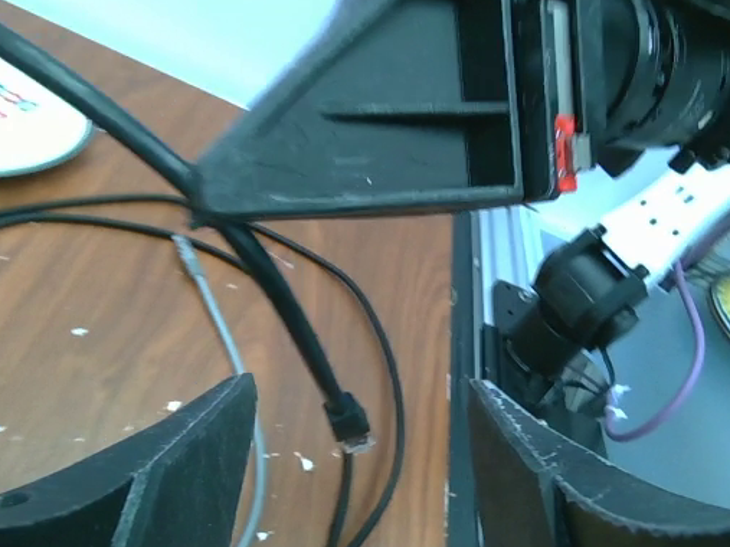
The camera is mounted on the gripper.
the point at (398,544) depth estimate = 36.9 cm
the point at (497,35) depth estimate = 14.5 cm
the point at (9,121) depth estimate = 49.7 cm
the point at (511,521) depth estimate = 9.4 cm
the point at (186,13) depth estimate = 67.8 cm
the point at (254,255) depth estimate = 13.8 cm
